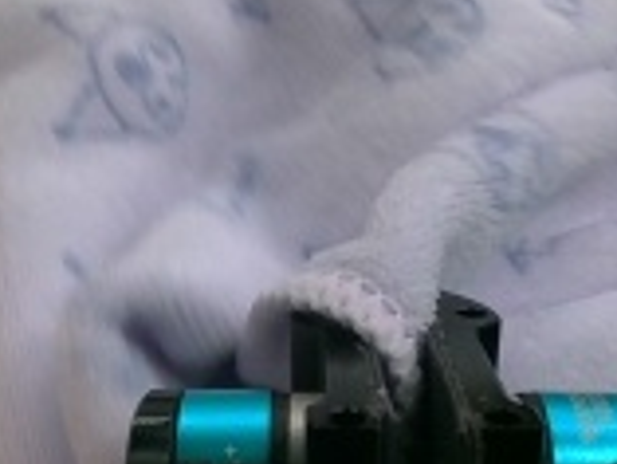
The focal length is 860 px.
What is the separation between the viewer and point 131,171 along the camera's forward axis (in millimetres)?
151

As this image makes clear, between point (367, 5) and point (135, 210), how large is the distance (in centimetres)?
6.3

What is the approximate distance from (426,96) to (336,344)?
0.274 ft

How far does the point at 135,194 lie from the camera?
0.148 meters

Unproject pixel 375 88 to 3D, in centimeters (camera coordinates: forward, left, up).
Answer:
(16.7, -1.3, 2.7)

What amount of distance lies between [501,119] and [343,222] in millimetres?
36

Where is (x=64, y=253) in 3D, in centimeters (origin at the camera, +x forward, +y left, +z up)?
(13.1, 3.7, -0.3)

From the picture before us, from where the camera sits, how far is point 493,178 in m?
0.146

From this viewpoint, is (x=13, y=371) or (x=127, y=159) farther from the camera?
(x=127, y=159)

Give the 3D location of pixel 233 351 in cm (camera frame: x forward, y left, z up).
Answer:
(11.5, 1.0, -1.6)

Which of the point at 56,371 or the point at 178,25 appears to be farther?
the point at 178,25

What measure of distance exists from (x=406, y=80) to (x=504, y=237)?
0.037m

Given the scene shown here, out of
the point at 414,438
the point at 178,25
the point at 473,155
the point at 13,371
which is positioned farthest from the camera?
the point at 178,25

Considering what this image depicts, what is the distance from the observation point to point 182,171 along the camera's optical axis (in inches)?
6.23

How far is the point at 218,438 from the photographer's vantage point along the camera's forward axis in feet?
0.263

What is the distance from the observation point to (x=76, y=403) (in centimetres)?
10.6

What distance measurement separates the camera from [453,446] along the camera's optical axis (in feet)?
0.257

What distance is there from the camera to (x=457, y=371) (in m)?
0.085

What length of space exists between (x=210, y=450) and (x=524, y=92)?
0.115m

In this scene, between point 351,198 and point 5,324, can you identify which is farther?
point 351,198

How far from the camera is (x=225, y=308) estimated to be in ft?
0.376

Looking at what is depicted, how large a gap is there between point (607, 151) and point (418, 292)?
0.087 metres

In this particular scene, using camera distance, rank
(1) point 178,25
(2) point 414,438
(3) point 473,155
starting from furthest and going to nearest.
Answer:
(1) point 178,25 > (3) point 473,155 > (2) point 414,438
